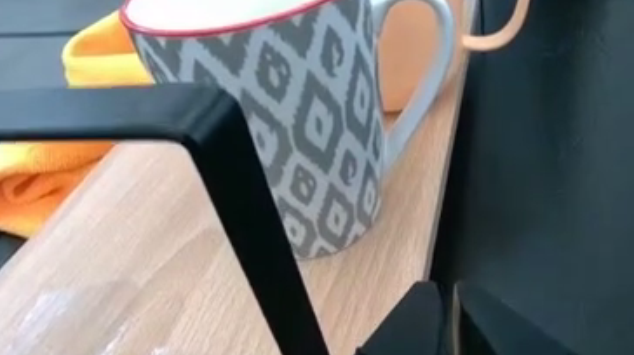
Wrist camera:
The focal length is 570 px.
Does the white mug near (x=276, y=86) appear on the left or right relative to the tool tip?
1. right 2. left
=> 2. left
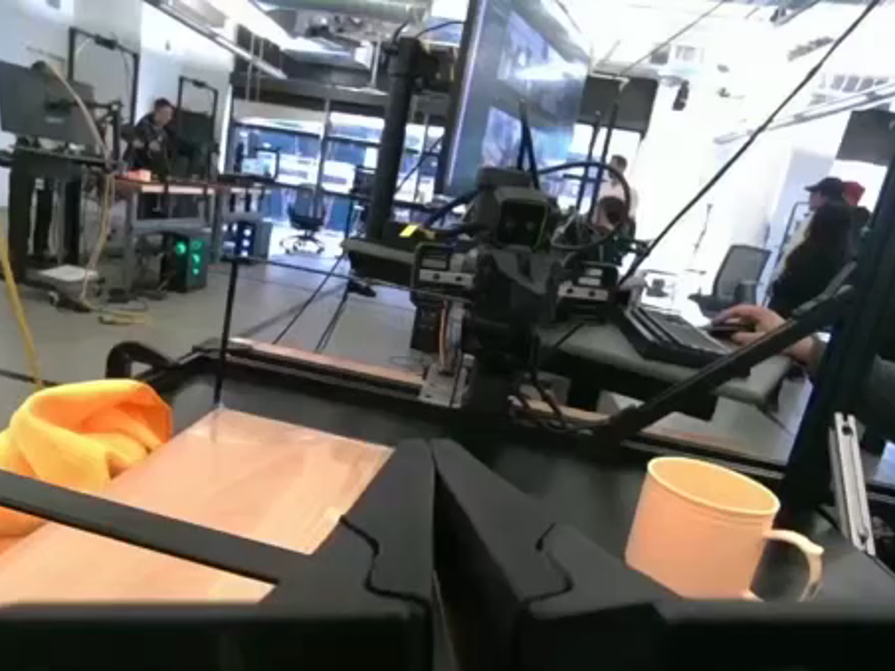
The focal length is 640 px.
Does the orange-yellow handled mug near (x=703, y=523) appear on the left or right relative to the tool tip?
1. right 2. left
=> 1. right
